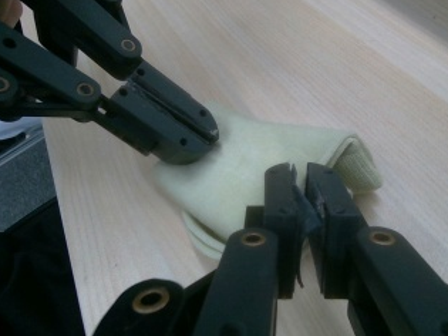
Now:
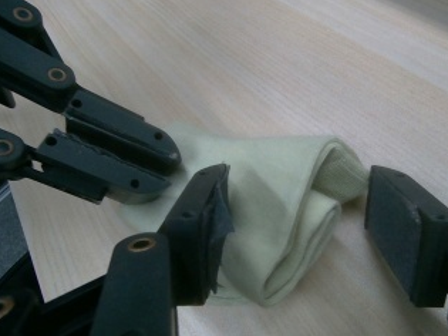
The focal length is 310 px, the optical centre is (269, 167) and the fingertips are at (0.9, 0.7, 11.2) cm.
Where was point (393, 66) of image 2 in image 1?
[415, 83]
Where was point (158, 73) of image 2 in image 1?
[198, 57]
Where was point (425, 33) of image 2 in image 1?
out of view
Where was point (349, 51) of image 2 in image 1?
[377, 65]
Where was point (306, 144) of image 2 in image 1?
[328, 137]
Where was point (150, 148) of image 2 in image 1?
[194, 122]
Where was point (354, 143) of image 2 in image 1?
[370, 144]
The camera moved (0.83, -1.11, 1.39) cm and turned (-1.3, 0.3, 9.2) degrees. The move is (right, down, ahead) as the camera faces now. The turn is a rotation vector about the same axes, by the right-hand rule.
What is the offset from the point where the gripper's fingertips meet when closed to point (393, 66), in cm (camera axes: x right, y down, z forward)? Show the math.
In image 1: (415, 83)
Lens distortion: small
With the camera's turn undone = (415, 83) rotated by (1.3, -0.3, -9.2) degrees = (398, 53)
Disparity in y = 53 - 66 = -13 px
Pixels from centre = 53 - 167 = -114 px
Depth = (focal length · move down - pixels from centre · move ahead) / disparity = (310 · (-1.11) - (-114) · 1.39) / (-13) = (-344.1 - (-158.46)) / (-13) = -185.64 / (-13) = 14.3 cm
Right of the camera = (x - centre x) · depth / focal length = (393 - 269) · 14.3 / 310 = 5.7 cm
Down from the camera = (y - centre y) · depth / focal length = (66 - 167) · 14.3 / 310 = -4.7 cm
Offset = (right, down, depth) - fingertips = (5.7, -4.7, 14.3) - (0.9, 0.7, 11.2) = (4.8, -5.4, 3.1) cm
Would the fingertips close on that exact spot? no
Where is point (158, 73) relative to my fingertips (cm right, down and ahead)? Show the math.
In image 1: (198, 57)
Lens distortion: small
With the camera's turn undone = (198, 57) rotated by (1.3, -0.3, -9.2) degrees = (178, 62)
Disparity in x = 178 - 158 = 20 px
Pixels from centre = 178 - 269 = -91 px
Depth = (focal length · move right - pixels from centre · move ahead) / disparity = (310 · 0.83 - (-91) · 1.39) / 20 = (257.3 - (-126.49)) / 20 = 383.79 / 20 = 19.2 cm
Right of the camera = (x - centre x) · depth / focal length = (158 - 269) · 19.2 / 310 = -6.9 cm
Down from the camera = (y - centre y) · depth / focal length = (73 - 167) · 19.2 / 310 = -5.8 cm
Offset = (right, down, depth) - fingertips = (-6.9, -5.8, 19.2) - (0.9, 0.7, 11.2) = (-7.8, -6.5, 8.0) cm
Would the fingertips close on that exact spot? no
